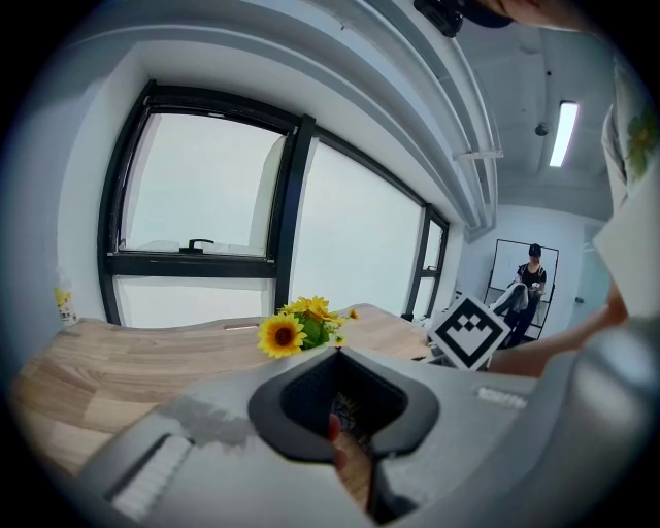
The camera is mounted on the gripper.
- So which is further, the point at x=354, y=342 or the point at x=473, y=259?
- The point at x=473, y=259.
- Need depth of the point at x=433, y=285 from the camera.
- 228 cm.
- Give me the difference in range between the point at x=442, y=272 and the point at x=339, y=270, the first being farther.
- 108 cm.
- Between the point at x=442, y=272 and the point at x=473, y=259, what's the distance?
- 104 cm.
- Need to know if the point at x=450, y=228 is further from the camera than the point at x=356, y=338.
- Yes.
